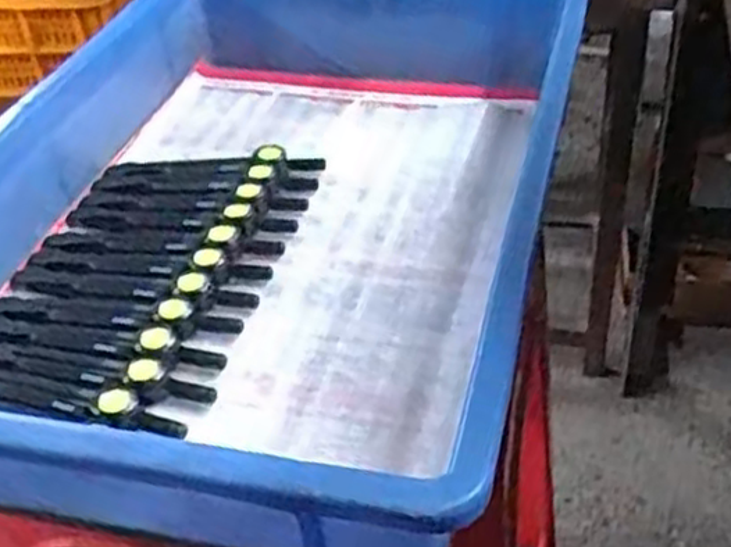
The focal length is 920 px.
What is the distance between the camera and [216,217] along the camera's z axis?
1.711 feet

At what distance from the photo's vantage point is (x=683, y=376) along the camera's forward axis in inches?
41.37

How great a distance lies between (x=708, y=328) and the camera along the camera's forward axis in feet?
3.648

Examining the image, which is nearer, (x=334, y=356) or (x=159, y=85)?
(x=334, y=356)

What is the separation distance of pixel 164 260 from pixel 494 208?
0.181m

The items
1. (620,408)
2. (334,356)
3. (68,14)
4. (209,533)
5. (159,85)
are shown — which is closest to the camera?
(209,533)

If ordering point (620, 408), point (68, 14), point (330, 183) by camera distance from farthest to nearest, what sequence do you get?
point (68, 14), point (620, 408), point (330, 183)

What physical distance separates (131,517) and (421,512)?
0.123 metres

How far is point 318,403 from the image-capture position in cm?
41.0

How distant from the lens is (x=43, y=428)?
310mm

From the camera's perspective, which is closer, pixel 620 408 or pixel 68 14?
pixel 620 408

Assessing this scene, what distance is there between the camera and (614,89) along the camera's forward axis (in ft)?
3.192

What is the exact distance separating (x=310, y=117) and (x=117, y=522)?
0.348m

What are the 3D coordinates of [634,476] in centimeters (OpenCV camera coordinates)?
(28.3, 21.4, 95.9)

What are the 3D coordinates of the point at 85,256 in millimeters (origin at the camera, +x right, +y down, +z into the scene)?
(-151, -9, 501)

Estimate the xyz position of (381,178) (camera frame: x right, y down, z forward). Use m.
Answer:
(0.010, -0.057, 0.554)

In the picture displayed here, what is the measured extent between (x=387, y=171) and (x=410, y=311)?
13.3cm

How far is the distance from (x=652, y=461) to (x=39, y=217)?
71.1 centimetres

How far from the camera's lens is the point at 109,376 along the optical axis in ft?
1.379

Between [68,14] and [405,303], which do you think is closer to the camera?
[405,303]

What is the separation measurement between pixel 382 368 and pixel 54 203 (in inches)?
9.24

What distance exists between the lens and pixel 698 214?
992mm

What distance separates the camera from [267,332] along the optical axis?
0.450 metres
